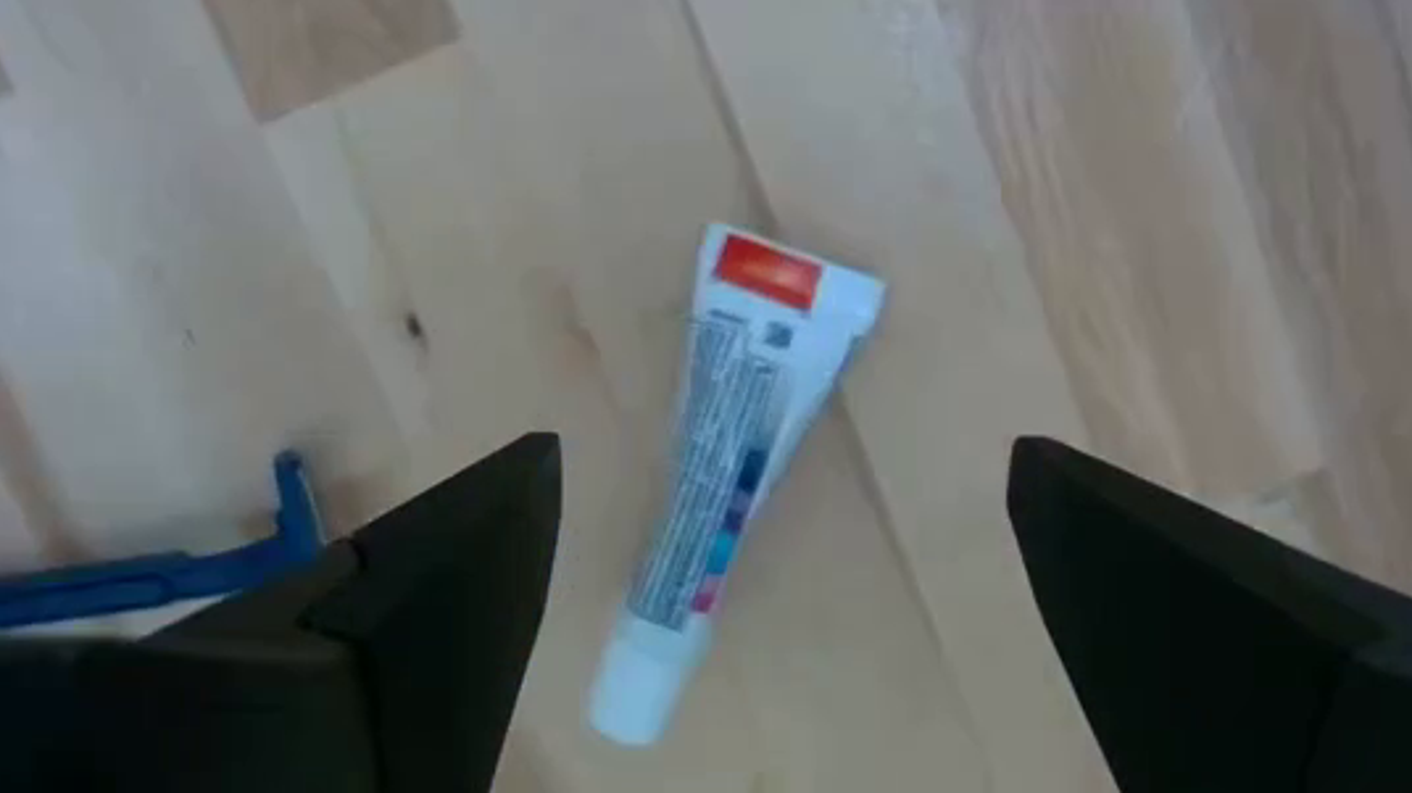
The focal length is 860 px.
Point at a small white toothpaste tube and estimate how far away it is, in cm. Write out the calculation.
Pixel: (786, 306)
Opposite edges: (628, 743), (799, 253)
Apparent size = √((799 - 628)² + (743 - 253)²) = 519 px
Actual size ≈ 10.4 cm
Distance = focal length × actual size / apparent size = 860 × 10.4 / 519 = 17.2 cm
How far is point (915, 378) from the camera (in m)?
0.18
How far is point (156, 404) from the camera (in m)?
0.18
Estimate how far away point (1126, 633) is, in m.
0.08
